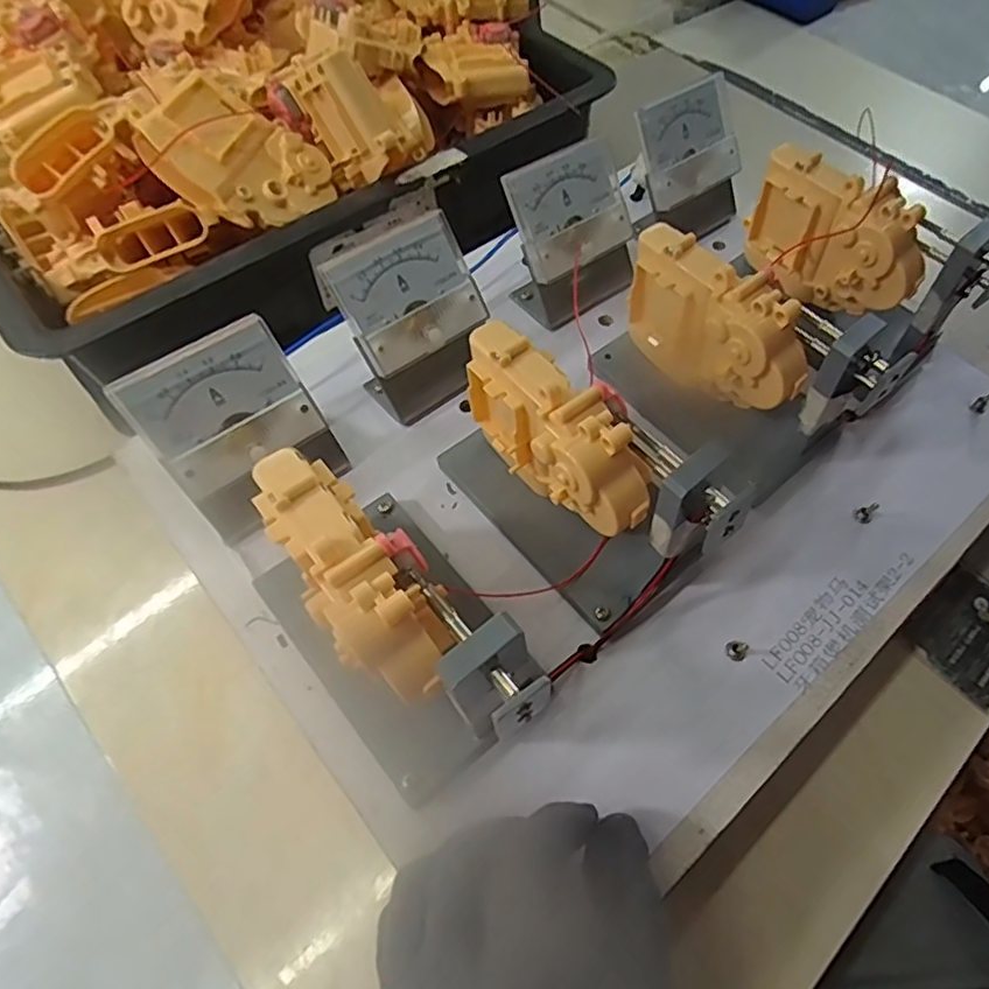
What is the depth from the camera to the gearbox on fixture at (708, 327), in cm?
31.7
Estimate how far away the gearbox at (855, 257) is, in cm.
35.0
